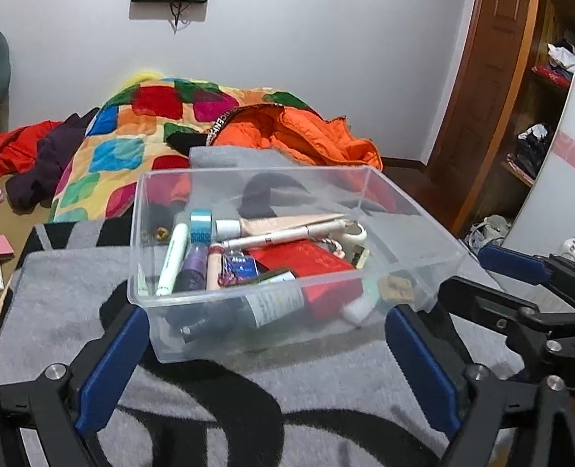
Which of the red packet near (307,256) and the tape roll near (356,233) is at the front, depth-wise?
Going with the red packet.
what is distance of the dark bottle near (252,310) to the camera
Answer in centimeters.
Maybe 17.8cm.
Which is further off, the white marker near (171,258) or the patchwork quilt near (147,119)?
The patchwork quilt, by depth.
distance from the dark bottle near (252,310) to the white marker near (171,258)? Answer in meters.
Estimated: 0.113m.
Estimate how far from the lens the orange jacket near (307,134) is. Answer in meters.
It's roughly 0.576m from the lens.
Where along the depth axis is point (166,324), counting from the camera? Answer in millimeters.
About 163mm.
